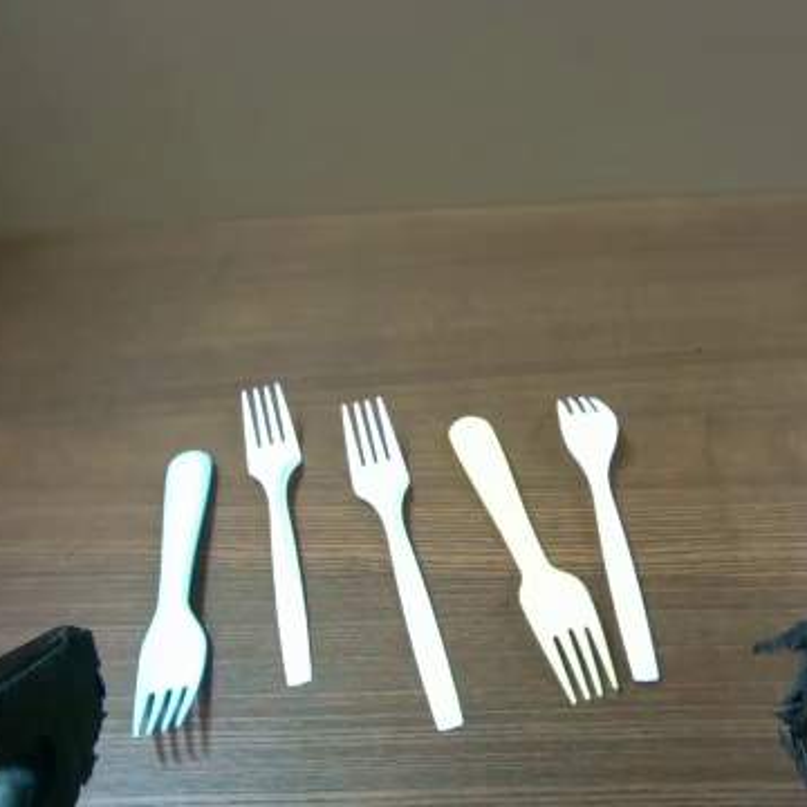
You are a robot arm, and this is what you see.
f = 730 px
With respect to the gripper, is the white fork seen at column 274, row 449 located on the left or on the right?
Left
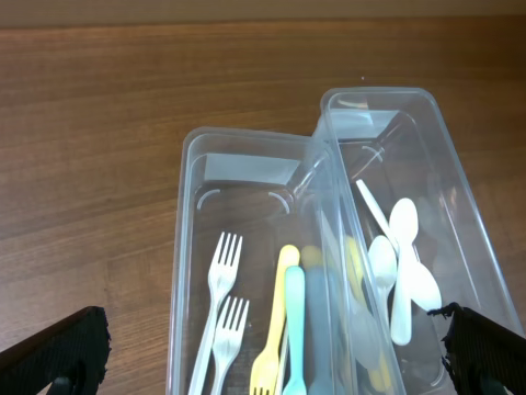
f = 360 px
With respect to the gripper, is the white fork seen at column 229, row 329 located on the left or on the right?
Left
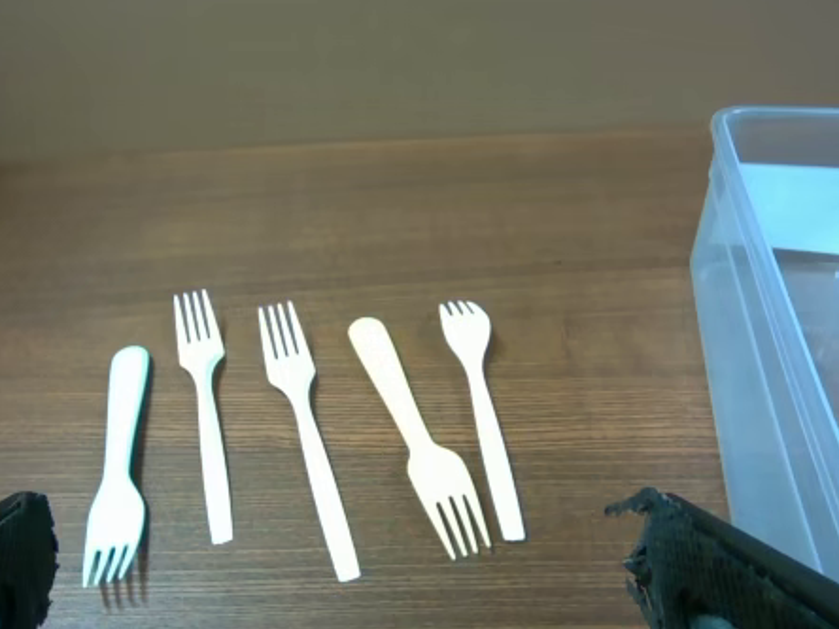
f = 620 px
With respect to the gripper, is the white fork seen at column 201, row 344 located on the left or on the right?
Left
